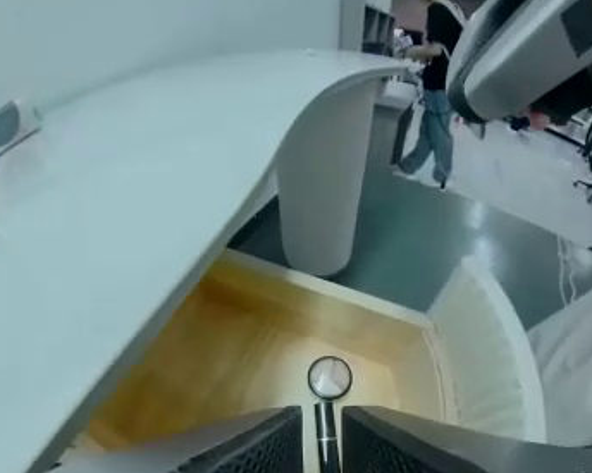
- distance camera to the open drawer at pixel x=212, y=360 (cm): 27.8
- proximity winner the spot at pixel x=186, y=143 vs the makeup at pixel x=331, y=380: spot at pixel x=186, y=143
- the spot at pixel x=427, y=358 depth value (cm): 19.0
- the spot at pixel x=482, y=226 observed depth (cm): 126.6
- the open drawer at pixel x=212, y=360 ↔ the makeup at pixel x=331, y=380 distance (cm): 14.1
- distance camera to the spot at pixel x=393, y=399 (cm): 23.8
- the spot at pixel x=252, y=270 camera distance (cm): 25.8
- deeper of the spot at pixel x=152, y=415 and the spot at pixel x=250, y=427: spot at pixel x=152, y=415
